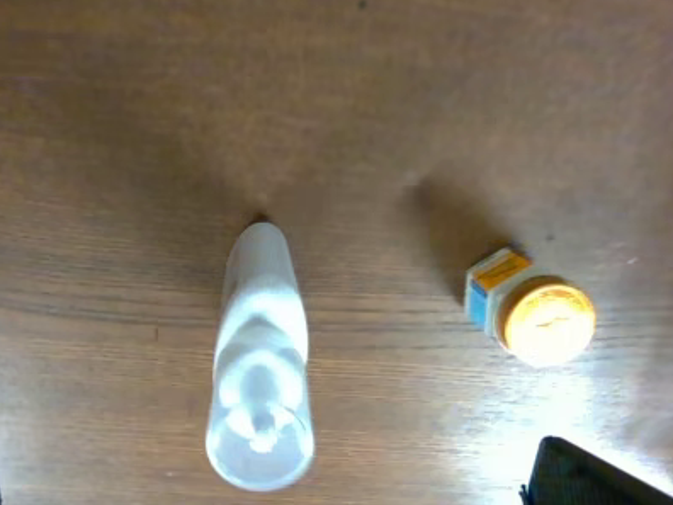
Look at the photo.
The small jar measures 3.6 cm across.
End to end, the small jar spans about 6.1 cm.
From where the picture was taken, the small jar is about 23.7 cm away.
